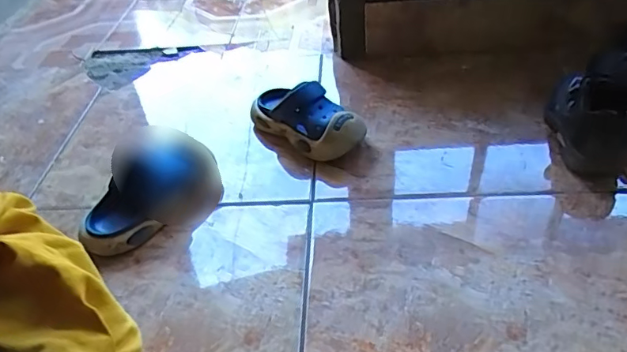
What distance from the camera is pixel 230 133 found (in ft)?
3.524

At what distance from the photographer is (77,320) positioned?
30.6 cm

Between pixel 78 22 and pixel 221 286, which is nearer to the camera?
pixel 221 286

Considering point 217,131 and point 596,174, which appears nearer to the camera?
point 596,174

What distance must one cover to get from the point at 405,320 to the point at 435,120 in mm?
357

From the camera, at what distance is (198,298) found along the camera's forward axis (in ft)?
1.857

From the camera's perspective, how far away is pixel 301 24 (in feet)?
3.791

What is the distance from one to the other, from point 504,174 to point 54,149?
2.223 feet

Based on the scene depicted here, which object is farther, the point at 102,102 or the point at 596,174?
the point at 102,102

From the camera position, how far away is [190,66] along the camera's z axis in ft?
3.574

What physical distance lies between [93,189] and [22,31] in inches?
31.44

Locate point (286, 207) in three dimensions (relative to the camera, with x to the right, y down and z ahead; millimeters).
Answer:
(-35, 42, 661)

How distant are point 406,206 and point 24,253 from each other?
0.454 meters

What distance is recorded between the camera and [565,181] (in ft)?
2.147

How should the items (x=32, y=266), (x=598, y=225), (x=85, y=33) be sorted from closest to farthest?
(x=32, y=266), (x=598, y=225), (x=85, y=33)

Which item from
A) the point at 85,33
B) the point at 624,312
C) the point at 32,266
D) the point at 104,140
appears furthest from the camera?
the point at 85,33

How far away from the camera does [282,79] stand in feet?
3.361

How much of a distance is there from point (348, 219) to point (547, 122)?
34.1cm

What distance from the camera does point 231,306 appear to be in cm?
55.6

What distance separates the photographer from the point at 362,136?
2.328 feet

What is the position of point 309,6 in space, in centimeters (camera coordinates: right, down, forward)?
(-1.0, -41.2, 123.2)

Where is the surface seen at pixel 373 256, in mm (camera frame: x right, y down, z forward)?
(70, 94, 587)

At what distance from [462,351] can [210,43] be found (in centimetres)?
88.7
